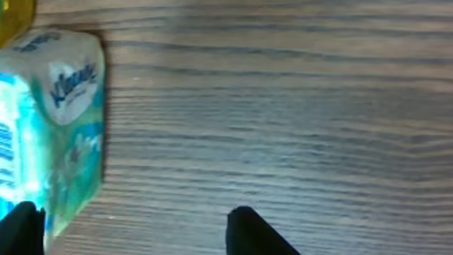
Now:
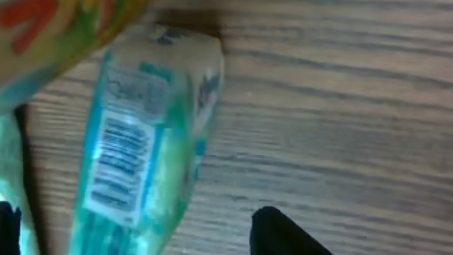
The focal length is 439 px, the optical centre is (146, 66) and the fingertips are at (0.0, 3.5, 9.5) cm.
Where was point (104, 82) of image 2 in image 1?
out of view
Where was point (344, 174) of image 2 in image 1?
[227, 140]
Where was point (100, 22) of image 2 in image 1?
out of view
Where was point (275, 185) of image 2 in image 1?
[172, 154]
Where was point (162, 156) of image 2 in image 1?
[27, 144]
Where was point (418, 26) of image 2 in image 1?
[262, 5]
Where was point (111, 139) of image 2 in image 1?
out of view
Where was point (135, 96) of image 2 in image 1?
out of view
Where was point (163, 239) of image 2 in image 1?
[50, 207]
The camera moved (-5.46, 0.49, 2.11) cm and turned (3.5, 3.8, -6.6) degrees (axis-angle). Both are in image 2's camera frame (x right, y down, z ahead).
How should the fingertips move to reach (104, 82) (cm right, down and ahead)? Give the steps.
Same point in image 1: out of view, so can't triangulate
Estimated depth: about 11.3 cm
Right of the camera = (x - centre x) * depth / focal length = (104 - 146) * 11.3 / 439 = -1.1 cm
Down from the camera = (y - centre y) * depth / focal length = (82 - 66) * 11.3 / 439 = 0.4 cm
Offset = (right, down, depth) - fingertips = (-1.1, 0.4, 11.3) - (0.0, 3.5, 9.5) = (-1.1, -3.1, 1.8) cm
Between the fingers? no
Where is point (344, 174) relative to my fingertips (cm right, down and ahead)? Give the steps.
Same point in image 1: (227, 140)
Lens distortion: small
With the camera's turn undone = (227, 140) rotated by (-3.5, -3.8, 6.6) degrees = (188, 174)
Disparity in x = 188 - 344 = -156 px
Pixels from centre = 188 - 146 = 42 px
Depth = (focal length * move right - pixels from centre * move ahead) / disparity = (439 * (-5.46) - 42 * 2.11) / (-156) = (-2396.94 - 88.62) / (-156) = -2485.56 / (-156) = 15.9 cm
Right of the camera = (x - centre x) * depth / focal length = (344 - 146) * 15.9 / 439 = 7.2 cm
Down from the camera = (y - centre y) * depth / focal length = (174 - 66) * 15.9 / 439 = 3.9 cm
Offset = (right, down, depth) - fingertips = (7.2, 3.9, 15.9) - (0.0, 3.5, 9.5) = (7.2, 0.4, 6.4) cm
Between the fingers? no
